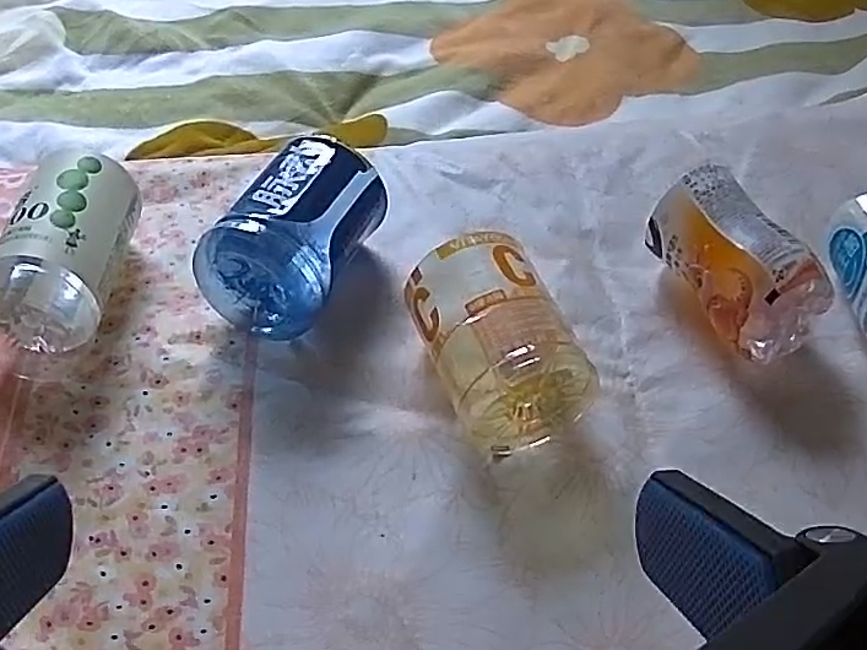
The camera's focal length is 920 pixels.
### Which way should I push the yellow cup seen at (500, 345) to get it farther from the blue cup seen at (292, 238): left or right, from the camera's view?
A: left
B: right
B

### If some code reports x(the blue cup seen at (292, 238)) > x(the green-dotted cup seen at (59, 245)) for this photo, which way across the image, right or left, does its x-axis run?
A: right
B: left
A

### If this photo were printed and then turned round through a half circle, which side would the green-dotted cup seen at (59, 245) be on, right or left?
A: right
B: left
A

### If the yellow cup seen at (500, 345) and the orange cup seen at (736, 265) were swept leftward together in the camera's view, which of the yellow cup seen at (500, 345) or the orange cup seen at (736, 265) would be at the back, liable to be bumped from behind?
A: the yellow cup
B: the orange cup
B

